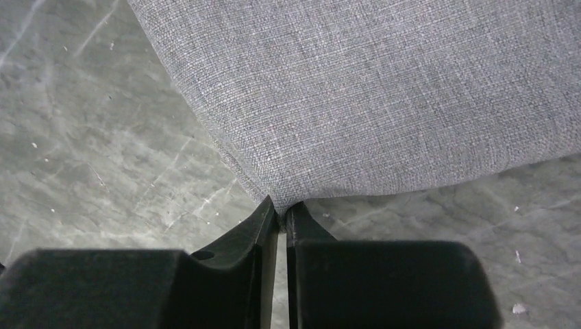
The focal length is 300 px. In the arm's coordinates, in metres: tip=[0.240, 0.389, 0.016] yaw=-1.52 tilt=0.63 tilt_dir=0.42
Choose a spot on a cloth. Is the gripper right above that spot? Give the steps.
Cloth: pixel (370, 97)
Where the gripper would land: (287, 196)
Offset right in the picture ≈ 0.039 m
Offset up in the picture ≈ 0.051 m
Picture right, in the arm's axes = (cos(yaw), sin(yaw)) = (cos(-1.52), sin(-1.52)) = (0.051, -0.999)
Picture up, in the arm's axes = (-sin(yaw), cos(yaw)) = (0.999, 0.051)
Move = offset right · picture right + offset up · picture up = 0.039 · (0.051, -0.999) + 0.051 · (0.999, 0.051) = (0.053, -0.036) m
New position = tip + move = (0.240, 0.389) + (0.053, -0.036) = (0.293, 0.353) m
Length of the move = √(0.053² + (-0.036)²) = 0.064 m
Lined up (within 0.02 m)? 0.064 ≥ 0.02, so no
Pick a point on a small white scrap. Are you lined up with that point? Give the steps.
Small white scrap: pixel (519, 308)
Where the gripper would land: (287, 196)
Offset right in the picture ≈ 0.117 m
Offset up in the picture ≈ -0.049 m
Picture right, in the arm's axes = (cos(yaw), sin(yaw)) = (cos(-1.52), sin(-1.52)) = (0.051, -0.999)
Picture up, in the arm's axes = (-sin(yaw), cos(yaw)) = (0.999, 0.051)
Move = offset right · picture right + offset up · picture up = 0.117 · (0.051, -0.999) + (-0.049) · (0.999, 0.051) = (-0.043, -0.119) m
New position = tip + move = (0.240, 0.389) + (-0.043, -0.119) = (0.197, 0.270) m
Length of the move = √((-0.043)² + (-0.119)²) = 0.127 m
Lined up (within 0.02 m)? 0.127 ≥ 0.02, so no
